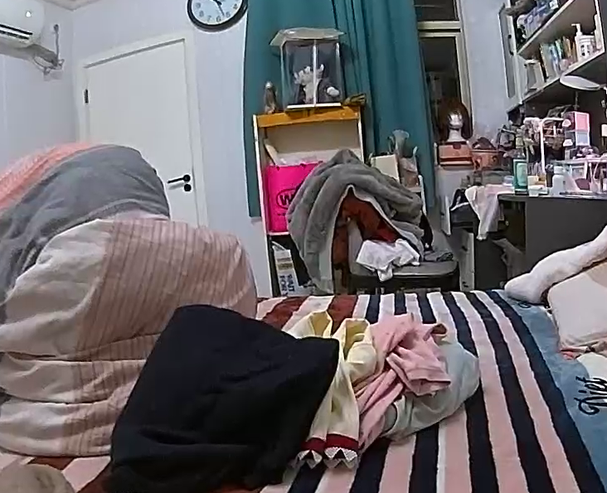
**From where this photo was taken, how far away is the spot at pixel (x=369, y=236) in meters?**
2.2 m

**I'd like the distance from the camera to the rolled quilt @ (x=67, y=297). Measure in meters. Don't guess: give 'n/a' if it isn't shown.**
0.7 m

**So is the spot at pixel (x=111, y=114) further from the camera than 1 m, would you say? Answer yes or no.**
Yes

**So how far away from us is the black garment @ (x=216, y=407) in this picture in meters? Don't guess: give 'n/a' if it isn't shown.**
0.6 m

